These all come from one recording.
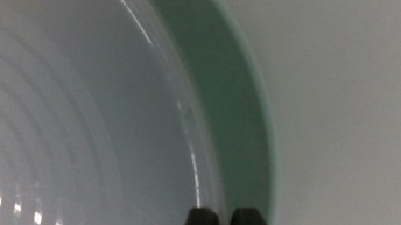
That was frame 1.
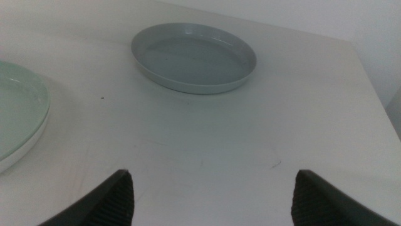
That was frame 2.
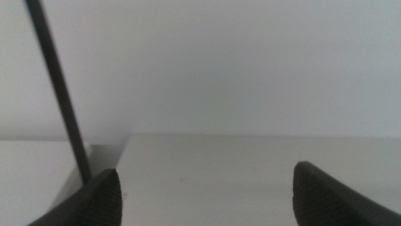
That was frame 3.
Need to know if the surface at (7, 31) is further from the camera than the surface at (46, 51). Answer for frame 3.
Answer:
Yes.
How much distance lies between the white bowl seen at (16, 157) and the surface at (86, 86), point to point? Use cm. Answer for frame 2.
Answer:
12.6
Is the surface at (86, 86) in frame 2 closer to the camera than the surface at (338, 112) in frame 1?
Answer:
No.
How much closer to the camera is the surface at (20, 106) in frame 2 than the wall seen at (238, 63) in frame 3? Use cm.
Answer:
30.0
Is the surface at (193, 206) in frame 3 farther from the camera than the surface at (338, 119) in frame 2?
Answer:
Yes.
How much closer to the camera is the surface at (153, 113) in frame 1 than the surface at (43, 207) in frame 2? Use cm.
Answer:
7.4
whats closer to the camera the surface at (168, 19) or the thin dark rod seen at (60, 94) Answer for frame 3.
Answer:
thin dark rod seen at (60, 94)
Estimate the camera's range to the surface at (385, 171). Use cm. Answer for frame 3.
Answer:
58.5
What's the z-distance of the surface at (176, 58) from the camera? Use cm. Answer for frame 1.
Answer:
18.0
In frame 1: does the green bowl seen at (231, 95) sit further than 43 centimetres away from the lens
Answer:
No.
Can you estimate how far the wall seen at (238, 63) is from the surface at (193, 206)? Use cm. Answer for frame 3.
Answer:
30.6
